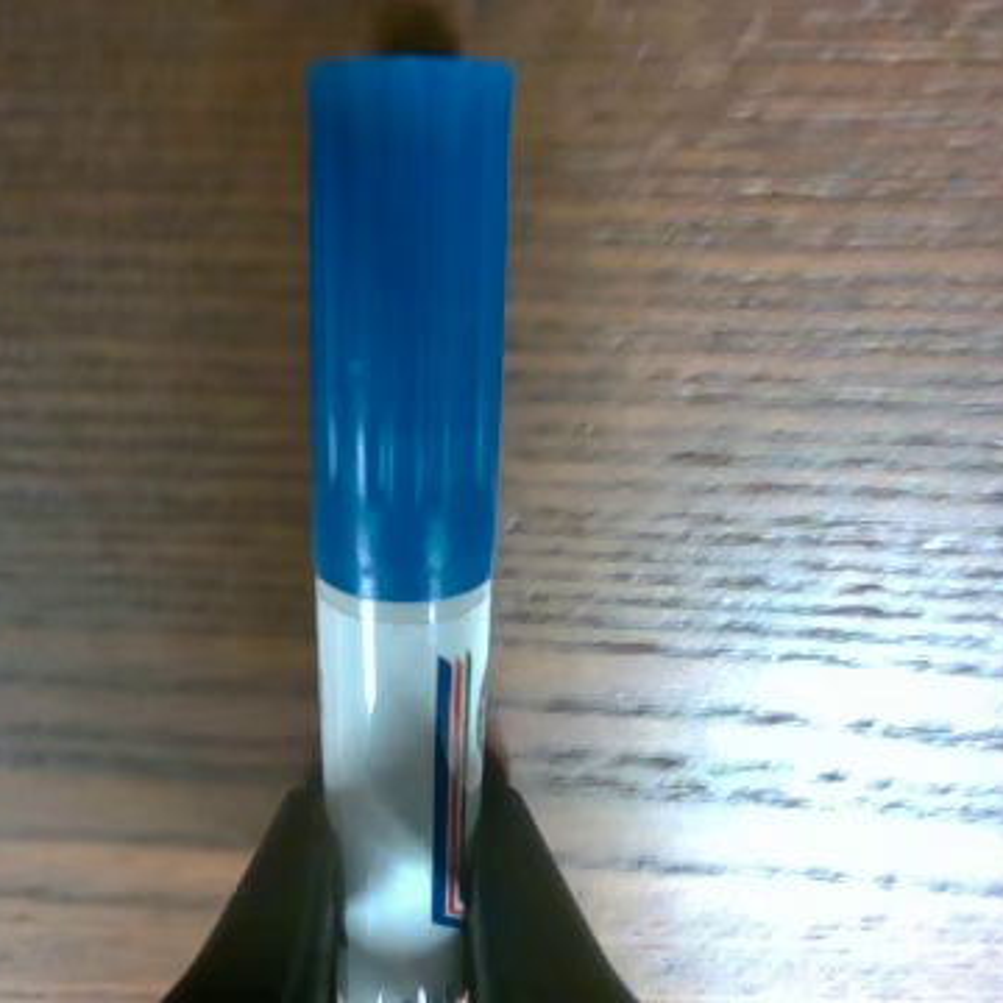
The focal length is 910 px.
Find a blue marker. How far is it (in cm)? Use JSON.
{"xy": [410, 112], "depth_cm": 6.0}
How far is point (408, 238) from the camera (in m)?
0.063
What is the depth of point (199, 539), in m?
0.086
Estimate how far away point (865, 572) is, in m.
0.086
